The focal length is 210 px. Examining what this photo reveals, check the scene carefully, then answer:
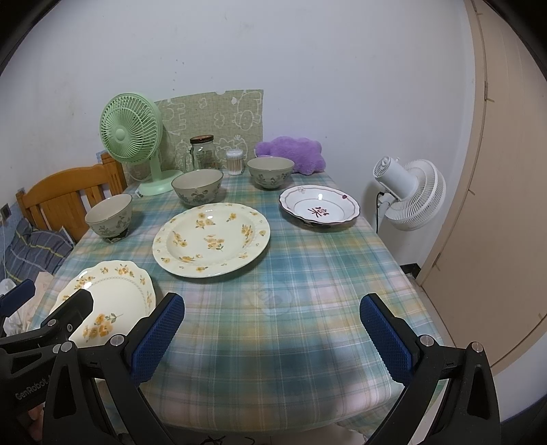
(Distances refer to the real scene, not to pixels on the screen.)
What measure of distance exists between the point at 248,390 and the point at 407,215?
0.69m

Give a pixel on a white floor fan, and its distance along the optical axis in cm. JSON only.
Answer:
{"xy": [410, 195], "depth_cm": 62.1}

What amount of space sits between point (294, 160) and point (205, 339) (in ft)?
1.87

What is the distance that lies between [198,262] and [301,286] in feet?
0.54

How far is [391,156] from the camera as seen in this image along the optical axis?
2.458 feet

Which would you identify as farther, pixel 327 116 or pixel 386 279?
pixel 327 116

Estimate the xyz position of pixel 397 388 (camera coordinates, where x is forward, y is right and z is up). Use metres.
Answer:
(0.164, 0.145, -0.179)

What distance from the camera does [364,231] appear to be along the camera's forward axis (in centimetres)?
41.4

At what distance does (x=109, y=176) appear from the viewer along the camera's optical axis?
24.66 inches

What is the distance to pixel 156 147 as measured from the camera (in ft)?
1.56

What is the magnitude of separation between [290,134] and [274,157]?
0.527 feet

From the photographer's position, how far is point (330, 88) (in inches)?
23.02

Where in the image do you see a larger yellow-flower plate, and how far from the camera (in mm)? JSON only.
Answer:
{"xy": [211, 238], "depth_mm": 384}

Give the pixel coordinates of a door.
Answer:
[505,205]

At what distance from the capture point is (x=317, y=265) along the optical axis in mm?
337

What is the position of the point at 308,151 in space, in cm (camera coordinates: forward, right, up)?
(63.9, 11.5, 26.9)

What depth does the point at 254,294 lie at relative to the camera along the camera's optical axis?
29.0 cm

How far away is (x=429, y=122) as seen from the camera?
25.41 inches

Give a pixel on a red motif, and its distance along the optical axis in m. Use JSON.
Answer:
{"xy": [319, 210], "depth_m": 0.474}

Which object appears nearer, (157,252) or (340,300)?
(340,300)

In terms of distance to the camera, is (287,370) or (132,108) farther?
(132,108)
